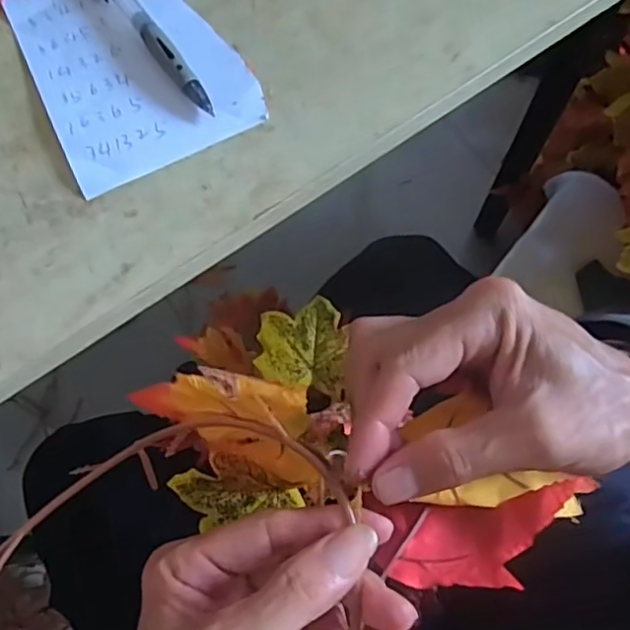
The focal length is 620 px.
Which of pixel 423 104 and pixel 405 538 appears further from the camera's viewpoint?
pixel 423 104

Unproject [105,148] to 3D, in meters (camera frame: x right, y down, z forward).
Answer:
(-0.097, -0.077, 0.287)

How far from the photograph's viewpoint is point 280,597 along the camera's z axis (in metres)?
0.206

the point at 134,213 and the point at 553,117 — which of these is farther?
the point at 553,117

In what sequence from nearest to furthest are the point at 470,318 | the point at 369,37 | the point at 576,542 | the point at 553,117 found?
the point at 470,318
the point at 369,37
the point at 576,542
the point at 553,117

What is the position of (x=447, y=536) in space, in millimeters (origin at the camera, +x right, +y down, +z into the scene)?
(54, 91, 257)

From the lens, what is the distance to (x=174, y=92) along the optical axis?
0.294 m

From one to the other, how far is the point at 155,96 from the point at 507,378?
0.205m

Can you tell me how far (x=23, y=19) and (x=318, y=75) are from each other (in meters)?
0.157

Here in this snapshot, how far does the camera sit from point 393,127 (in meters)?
0.291

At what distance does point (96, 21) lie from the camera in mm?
316

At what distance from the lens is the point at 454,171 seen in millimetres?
1160

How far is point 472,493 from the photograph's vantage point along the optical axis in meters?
0.254

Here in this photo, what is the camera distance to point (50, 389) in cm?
105.1

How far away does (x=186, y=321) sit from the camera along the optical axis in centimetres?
107.9

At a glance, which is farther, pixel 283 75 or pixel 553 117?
pixel 553 117

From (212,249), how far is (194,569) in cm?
13.1

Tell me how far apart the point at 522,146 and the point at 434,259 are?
35.5 cm

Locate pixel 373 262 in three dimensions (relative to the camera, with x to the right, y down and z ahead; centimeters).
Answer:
(5.3, -4.8, 57.4)

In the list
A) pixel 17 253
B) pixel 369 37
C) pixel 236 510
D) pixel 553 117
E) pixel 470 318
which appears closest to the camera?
pixel 470 318

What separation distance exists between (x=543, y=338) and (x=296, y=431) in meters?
0.100

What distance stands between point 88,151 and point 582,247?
0.685m

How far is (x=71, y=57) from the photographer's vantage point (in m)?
0.308
